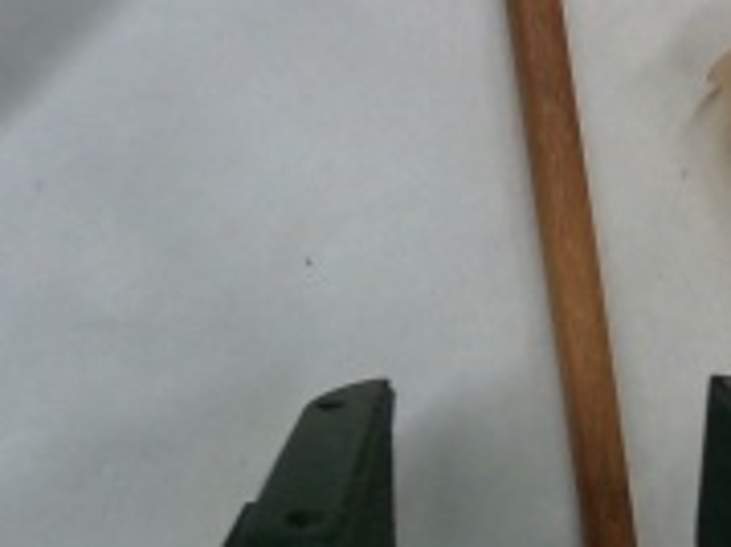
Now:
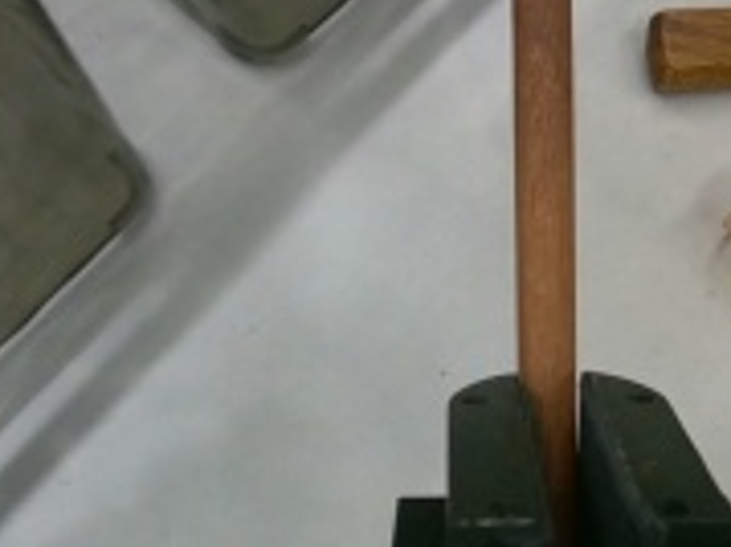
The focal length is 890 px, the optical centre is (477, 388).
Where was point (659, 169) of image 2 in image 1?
out of view
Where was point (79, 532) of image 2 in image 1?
out of view
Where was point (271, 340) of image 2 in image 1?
[67, 202]
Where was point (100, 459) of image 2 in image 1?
out of view
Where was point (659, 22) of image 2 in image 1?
out of view
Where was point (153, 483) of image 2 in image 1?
out of view
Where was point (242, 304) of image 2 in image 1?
[27, 146]
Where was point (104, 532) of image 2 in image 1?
out of view
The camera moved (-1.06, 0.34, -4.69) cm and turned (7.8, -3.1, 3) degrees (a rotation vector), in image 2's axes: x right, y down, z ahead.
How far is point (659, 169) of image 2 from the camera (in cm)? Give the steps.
In image 1: out of view, so can't triangulate
Depth by eye: about 18.7 cm
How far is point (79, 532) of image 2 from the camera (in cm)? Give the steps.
In image 1: out of view, so can't triangulate
Depth by eye: about 16.5 cm
